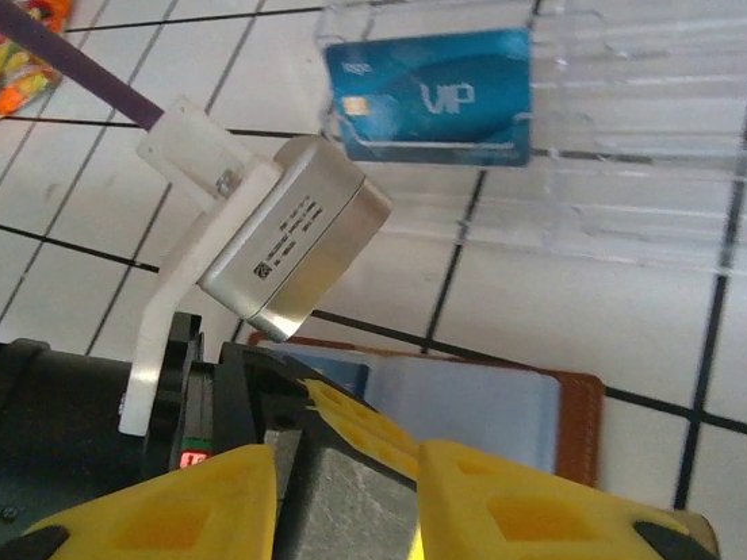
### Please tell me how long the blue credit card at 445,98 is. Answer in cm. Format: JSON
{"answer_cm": 8.3}

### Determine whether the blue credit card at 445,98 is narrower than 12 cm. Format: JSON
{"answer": true}

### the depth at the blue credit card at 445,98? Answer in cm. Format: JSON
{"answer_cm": 21.5}

